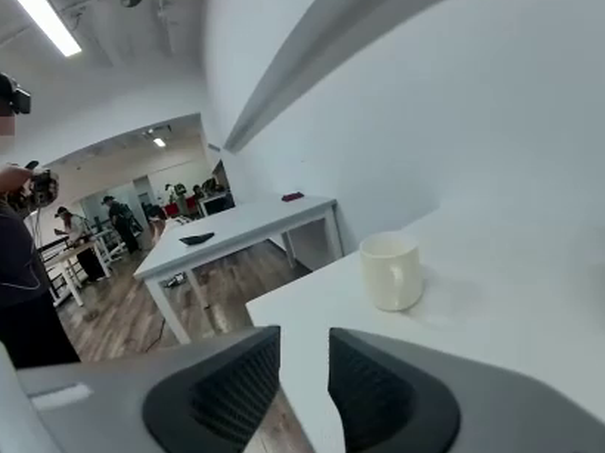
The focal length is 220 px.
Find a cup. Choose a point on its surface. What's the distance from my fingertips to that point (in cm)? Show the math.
Where the fingertips would meet: at (292, 325), depth ≈ 10.7 cm
Cup: at (390, 270), depth ≈ 26.7 cm
Forward = object depth − fingertip depth = 26.7 − 10.7 = 16.0 cm
Right of the fingertips ≈ 11.4 cm
Down from the fingertips ≈ 1.0 cm
Straight-line distance = √(forward² + right² + down²) = √(16.0² + 11.4² + 1.0²) = 19.7 cm
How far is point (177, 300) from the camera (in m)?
2.035
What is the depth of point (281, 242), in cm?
235.3
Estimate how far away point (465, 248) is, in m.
0.378
